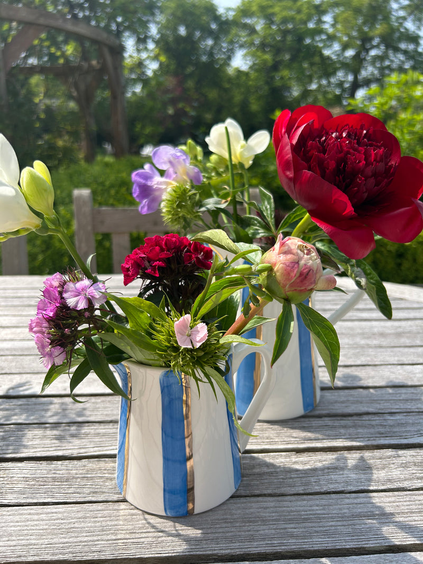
what is distance of the jug handle at (260, 390) to the camera
Answer in a sentence.
The scene depth at the jug handle at (260, 390) is 52.1cm.
what is distance of the white ceramic jug at (181, 437) to the camera
Answer in a sentence.
The scene depth at the white ceramic jug at (181, 437) is 48.4cm.
what is distance of pixel (369, 373) to the camera
Answer in a sentence.
The scene depth at pixel (369, 373) is 70.7cm.
what is distance of pixel (414, 414) to the camera
Answer in a sentence.
The scene depth at pixel (414, 414) is 62.8cm.
what is distance of pixel (327, 157) to the camera
Answer in a sentence.
The scene depth at pixel (327, 157) is 43.6cm.
what is distance of pixel (160, 415) to the camera
Answer in a sentence.
The scene depth at pixel (160, 415) is 48.2cm.
